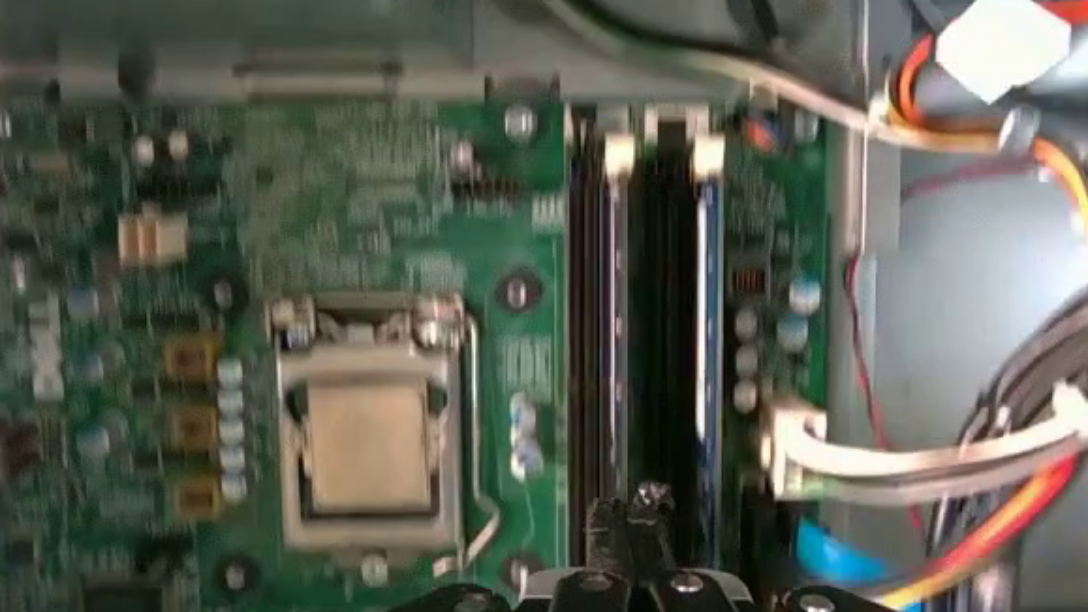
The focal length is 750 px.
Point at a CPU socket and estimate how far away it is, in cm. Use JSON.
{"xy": [367, 359], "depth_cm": 18.9}
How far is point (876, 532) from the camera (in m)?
0.218
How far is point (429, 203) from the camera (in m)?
0.191
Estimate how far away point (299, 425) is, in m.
0.190
